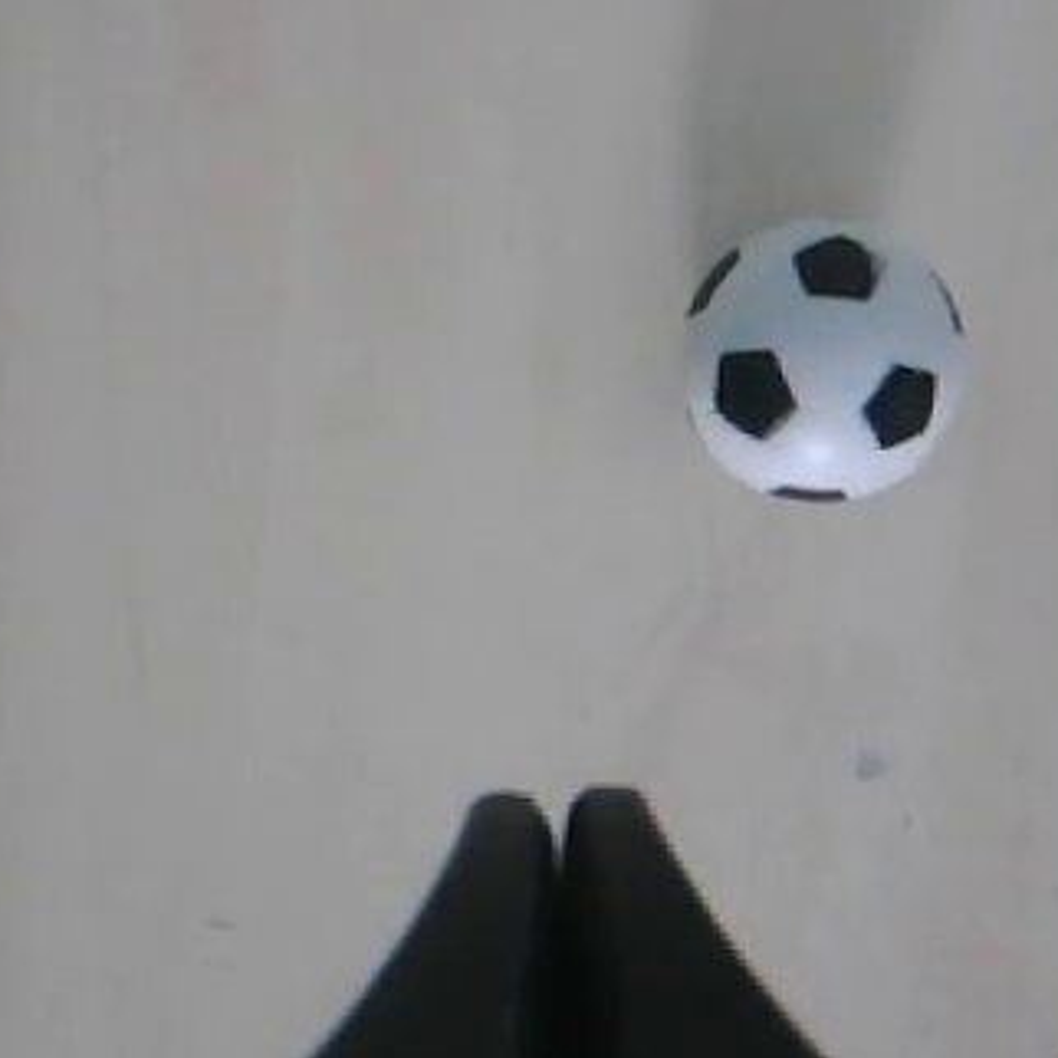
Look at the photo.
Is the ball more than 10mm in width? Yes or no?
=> yes
